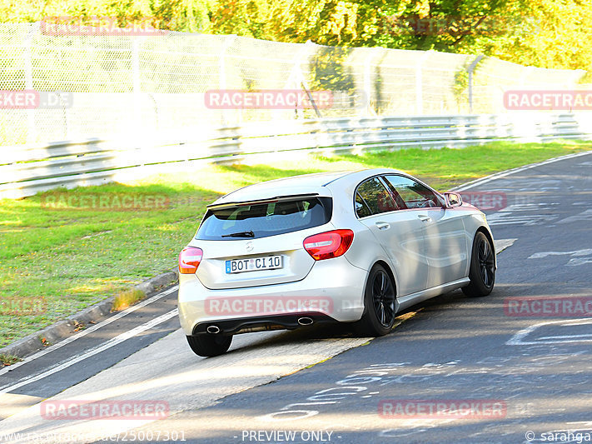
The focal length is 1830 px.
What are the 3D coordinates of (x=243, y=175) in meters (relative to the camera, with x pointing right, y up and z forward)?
(-1.30, 1.16, 45.56)

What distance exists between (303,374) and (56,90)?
1094 inches

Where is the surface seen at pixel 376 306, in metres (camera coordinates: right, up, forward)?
(0.69, -0.72, 15.58)

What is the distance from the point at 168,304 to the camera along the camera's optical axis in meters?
21.6

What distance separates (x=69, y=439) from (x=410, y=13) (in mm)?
66833

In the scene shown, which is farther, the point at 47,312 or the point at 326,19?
the point at 326,19

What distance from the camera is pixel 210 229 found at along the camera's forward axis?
1622 cm

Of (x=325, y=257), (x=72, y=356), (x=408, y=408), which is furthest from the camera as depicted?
(x=72, y=356)

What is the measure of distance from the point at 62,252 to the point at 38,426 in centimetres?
1480

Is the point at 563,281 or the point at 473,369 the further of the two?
the point at 563,281

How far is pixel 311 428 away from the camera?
36.5 ft

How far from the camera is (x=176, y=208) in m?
36.5

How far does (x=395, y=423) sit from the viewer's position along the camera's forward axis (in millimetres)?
11003

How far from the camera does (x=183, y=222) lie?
108 ft

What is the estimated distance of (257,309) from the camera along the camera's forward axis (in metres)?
15.2

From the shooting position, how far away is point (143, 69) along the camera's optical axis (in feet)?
146

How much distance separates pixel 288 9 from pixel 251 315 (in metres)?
59.0

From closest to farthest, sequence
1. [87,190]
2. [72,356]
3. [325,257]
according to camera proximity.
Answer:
[325,257]
[72,356]
[87,190]

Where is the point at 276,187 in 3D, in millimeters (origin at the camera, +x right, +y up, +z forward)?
(-182, 318, 16687)

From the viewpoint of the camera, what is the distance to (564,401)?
11086mm

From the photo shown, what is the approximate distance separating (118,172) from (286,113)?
12.1 meters

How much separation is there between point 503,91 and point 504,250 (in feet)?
160

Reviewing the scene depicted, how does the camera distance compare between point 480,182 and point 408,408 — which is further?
point 480,182
